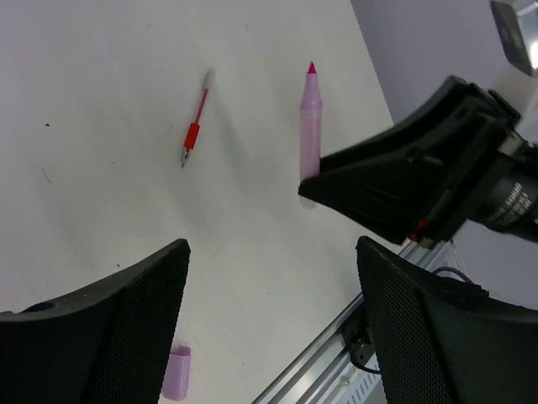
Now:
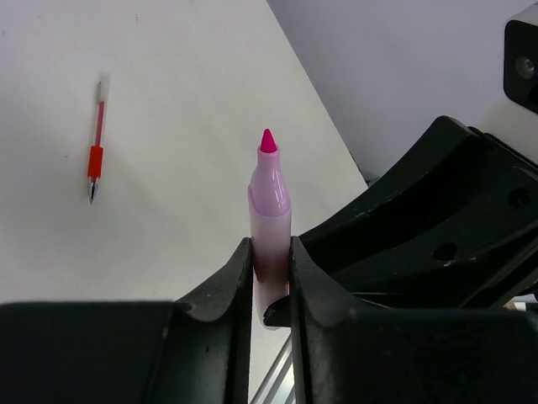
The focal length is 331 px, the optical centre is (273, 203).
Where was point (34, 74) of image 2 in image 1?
[163, 59]
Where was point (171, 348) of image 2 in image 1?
on the gripper
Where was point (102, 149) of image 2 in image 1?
[198, 126]
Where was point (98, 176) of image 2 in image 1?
[192, 148]
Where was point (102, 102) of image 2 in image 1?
[206, 89]
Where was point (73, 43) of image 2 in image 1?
[195, 39]
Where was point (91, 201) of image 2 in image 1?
[182, 166]
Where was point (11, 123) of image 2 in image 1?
[140, 93]
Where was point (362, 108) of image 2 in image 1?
hidden
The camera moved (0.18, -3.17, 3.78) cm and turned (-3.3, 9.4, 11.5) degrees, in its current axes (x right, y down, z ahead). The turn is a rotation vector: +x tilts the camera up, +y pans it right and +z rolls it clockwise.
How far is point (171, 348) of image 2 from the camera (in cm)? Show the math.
Match in image 1: it moves with the camera, so can't triangulate
Depth by eye ≈ 3.5 cm
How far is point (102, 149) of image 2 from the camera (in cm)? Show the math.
Match in image 1: (198, 126)
Lens distortion: small
Corrected for the turn = (198, 126) rotated by (3.3, -9.4, -11.5) degrees = (120, 124)
Parallax in y = 124 - 149 = -25 px
Pixels from centre = 124 - 203 = -79 px
Depth = (focal length · move down - pixels from centre · move ahead) / parallax = (331 · (-3.17) - (-79) · 3.78) / (-25) = (-1049.27 - (-298.62)) / (-25) = -750.65 / (-25) = 30.0 cm
